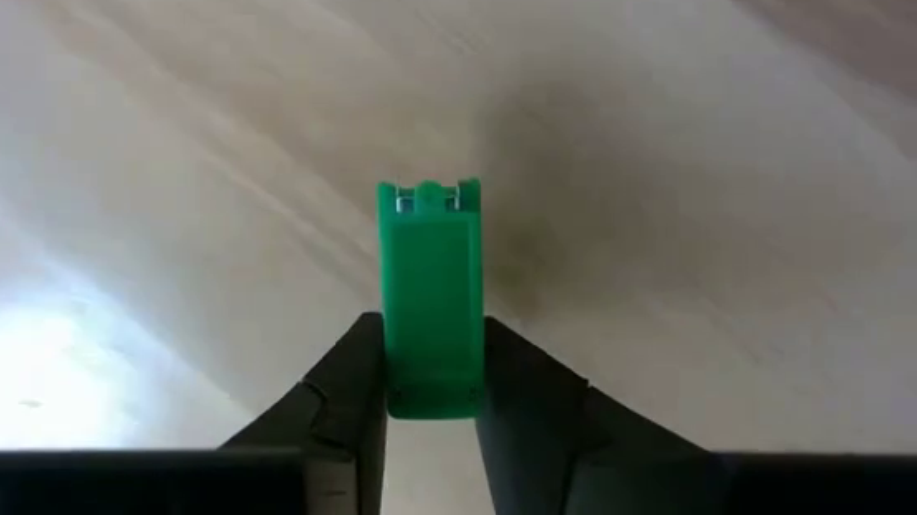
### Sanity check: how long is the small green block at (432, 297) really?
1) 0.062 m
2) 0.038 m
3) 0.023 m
2) 0.038 m

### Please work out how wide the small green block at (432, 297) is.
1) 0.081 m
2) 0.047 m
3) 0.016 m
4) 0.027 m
3) 0.016 m

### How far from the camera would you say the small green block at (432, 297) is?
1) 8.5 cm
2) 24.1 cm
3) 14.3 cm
1) 8.5 cm

